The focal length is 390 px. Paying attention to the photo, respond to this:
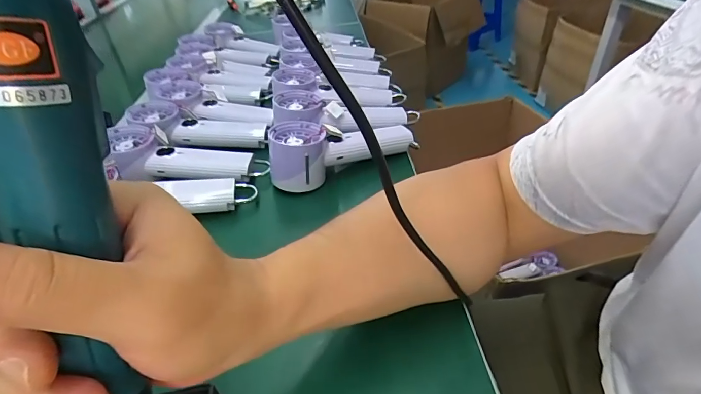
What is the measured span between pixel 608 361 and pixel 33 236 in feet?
1.460

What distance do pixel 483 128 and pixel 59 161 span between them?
1.358 metres

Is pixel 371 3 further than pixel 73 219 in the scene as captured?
Yes

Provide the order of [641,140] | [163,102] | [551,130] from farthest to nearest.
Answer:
[163,102] > [551,130] > [641,140]

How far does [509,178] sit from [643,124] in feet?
0.342

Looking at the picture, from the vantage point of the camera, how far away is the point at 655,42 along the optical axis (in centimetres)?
23.0

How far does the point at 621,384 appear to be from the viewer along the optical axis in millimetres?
337

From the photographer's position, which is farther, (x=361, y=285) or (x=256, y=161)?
(x=256, y=161)

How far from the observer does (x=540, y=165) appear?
279 mm

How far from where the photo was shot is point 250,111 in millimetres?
569

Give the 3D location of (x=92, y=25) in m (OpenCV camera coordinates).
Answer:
(-0.894, -0.594, 1.355)

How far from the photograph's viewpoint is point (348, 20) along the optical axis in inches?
40.11

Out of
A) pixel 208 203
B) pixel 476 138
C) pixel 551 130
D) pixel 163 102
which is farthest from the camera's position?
pixel 476 138

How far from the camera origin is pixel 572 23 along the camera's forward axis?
6.209 ft

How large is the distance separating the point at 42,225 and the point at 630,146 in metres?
0.280

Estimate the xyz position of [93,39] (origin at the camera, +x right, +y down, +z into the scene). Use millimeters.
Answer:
(-926, -568, 1408)

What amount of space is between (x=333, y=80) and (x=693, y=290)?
0.267 metres

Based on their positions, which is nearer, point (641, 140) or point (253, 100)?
point (641, 140)

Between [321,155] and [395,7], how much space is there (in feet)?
6.747

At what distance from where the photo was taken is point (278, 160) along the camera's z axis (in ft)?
1.385

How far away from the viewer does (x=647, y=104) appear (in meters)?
0.221

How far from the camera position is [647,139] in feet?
0.718

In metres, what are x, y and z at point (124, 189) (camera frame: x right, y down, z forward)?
(-0.092, -0.003, 0.158)
